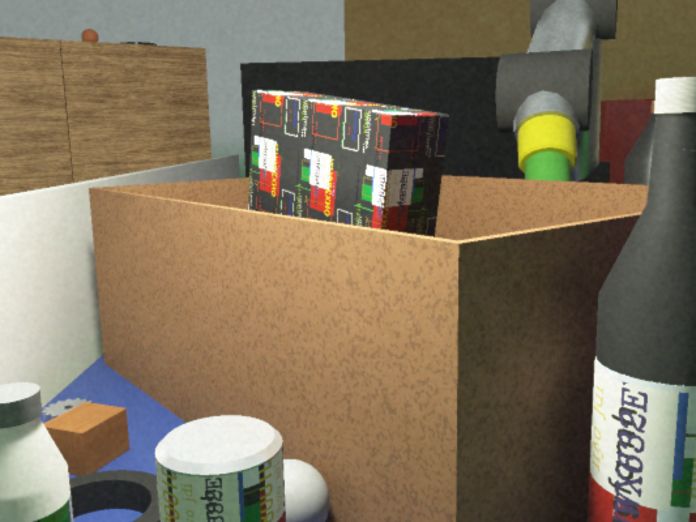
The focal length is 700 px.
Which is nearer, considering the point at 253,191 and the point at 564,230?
the point at 564,230

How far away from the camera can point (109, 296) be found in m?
0.822

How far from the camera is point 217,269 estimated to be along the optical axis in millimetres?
587

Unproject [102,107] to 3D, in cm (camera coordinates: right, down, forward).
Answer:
(-62.4, -39.0, 176.7)

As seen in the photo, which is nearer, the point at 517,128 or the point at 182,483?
the point at 182,483

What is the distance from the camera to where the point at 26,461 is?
13.61 inches

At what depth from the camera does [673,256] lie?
35.0 cm

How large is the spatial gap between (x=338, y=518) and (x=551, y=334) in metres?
0.199

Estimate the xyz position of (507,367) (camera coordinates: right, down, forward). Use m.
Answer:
(0.092, 0.061, 0.401)

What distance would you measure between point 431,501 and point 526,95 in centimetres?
66.0

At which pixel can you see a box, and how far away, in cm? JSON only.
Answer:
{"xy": [346, 161], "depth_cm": 57.1}

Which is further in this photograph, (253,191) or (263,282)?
(253,191)

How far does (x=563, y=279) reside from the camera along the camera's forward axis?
1.388ft

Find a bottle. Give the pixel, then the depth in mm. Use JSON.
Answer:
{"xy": [670, 367], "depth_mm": 348}

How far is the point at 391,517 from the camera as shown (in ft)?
1.438

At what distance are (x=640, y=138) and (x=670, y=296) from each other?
0.663m

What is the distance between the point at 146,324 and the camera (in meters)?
0.734

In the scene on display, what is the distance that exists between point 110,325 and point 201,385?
0.801ft

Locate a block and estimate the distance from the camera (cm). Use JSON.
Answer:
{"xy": [90, 436], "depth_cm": 57.8}

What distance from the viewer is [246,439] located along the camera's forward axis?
1.186 ft
